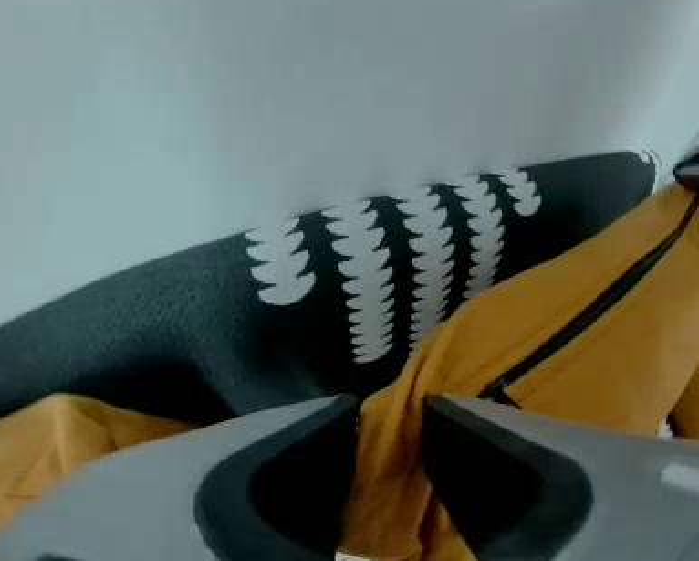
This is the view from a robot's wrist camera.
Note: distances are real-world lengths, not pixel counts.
From the spot at pixel [490, 262] to the spot at pixel [475, 189] it is 3.2 inches.
Of the spot at pixel [490, 262] and the spot at pixel [413, 105], the one farther from the camera is the spot at pixel [490, 262].
Looking at the spot at pixel [292, 136] and the spot at pixel [245, 284], the one further back is the spot at pixel [245, 284].
The spot at pixel [459, 218] is at a depth of 9.6 inches.
The distance from the camera to the spot at pixel [475, 189] is 10.0 inches.
In this image, the depth of the spot at pixel [448, 276] is roughly 10.5 inches.
